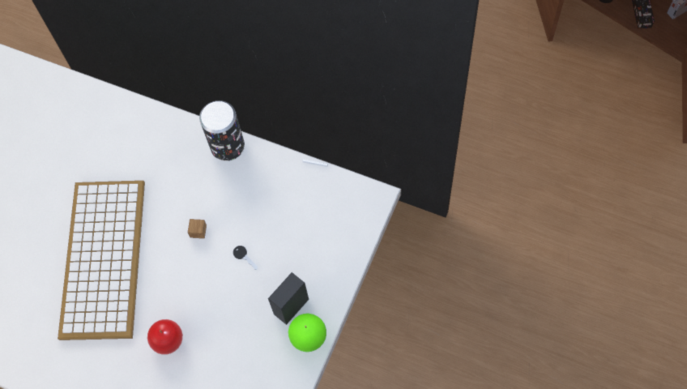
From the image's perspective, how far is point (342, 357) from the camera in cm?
258.0

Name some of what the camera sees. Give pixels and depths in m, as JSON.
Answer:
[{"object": "block", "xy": [197, 228], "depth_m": 1.724}, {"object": "can", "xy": [222, 130], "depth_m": 1.699}]

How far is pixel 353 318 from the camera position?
2.623 meters

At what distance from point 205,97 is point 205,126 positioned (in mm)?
991

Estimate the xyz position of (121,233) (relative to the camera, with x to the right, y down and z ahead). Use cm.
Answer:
(-40.3, 7.1, 173.8)

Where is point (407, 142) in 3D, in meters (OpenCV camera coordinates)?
(0.162, -0.132, 2.408)

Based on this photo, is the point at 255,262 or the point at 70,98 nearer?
the point at 255,262

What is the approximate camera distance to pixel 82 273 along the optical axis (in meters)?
1.710

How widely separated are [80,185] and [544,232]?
1.406 metres

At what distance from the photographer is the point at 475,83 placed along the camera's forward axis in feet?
9.550

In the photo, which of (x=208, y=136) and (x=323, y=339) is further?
(x=208, y=136)

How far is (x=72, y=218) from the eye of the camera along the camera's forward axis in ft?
5.768

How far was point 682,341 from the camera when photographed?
8.393 ft

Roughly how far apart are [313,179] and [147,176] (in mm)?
316

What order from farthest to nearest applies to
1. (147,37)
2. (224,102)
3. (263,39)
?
(147,37) → (263,39) → (224,102)

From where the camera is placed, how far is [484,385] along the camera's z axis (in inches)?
99.72

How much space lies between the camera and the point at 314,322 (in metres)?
1.612

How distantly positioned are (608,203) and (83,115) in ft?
5.066
